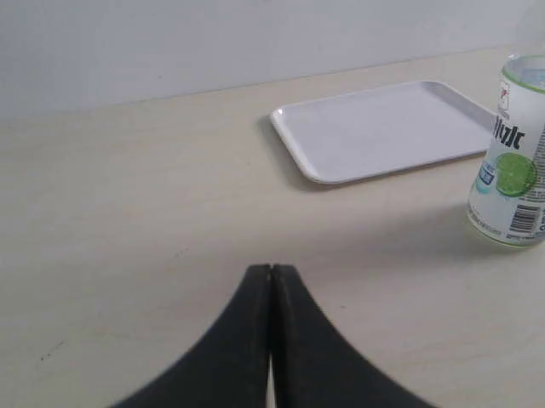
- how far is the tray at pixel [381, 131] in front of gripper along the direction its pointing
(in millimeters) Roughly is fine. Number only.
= 419
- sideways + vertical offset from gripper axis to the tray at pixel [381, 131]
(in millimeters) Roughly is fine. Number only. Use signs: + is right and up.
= (+137, -50)
